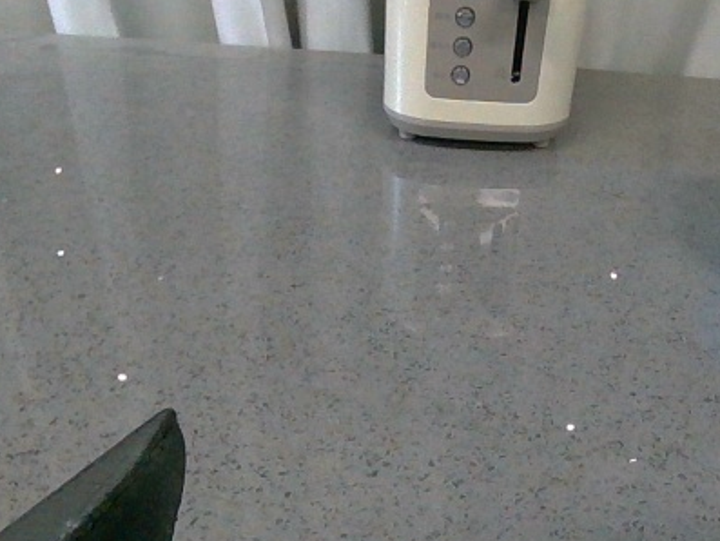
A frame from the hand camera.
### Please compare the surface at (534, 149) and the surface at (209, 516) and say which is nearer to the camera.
surface at (209, 516)

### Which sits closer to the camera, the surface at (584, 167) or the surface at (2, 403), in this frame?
surface at (2, 403)

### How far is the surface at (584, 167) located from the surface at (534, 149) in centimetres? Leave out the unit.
5.2

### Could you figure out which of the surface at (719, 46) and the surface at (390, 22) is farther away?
surface at (719, 46)

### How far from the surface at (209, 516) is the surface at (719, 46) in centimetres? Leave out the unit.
73.4

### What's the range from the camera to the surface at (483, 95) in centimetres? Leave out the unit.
56.1

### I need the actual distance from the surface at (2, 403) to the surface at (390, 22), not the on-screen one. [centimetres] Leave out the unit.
38.3

